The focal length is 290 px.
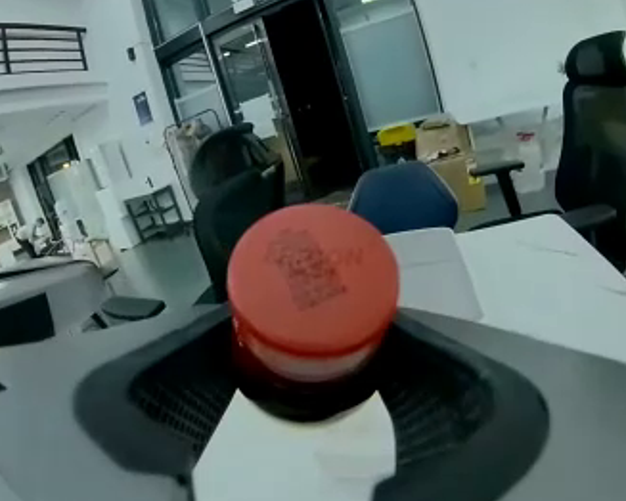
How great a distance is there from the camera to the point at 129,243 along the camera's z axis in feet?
13.062

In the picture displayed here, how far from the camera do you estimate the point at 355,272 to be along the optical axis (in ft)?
0.372

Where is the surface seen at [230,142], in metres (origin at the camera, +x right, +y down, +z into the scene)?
(-0.224, -0.281, 0.719)

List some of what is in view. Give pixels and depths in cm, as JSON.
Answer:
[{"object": "red cap", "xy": [313, 282], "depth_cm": 11.3}]

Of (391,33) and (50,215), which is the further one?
(50,215)

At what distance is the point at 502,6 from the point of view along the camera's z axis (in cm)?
179.0

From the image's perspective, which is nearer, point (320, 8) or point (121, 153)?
point (320, 8)

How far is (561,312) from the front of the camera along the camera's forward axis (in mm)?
353

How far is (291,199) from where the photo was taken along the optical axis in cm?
370.3

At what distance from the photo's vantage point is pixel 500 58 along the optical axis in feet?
6.779

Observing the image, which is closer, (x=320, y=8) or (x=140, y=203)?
(x=320, y=8)

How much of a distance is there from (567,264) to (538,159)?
87.79 inches

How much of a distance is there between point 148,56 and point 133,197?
6.793ft

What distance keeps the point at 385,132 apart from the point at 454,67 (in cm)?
96.9

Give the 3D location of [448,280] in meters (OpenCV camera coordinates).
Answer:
(0.191, 0.048, 0.401)

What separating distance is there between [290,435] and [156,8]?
4920 mm

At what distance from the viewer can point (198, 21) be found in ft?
9.134

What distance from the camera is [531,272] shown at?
444 millimetres
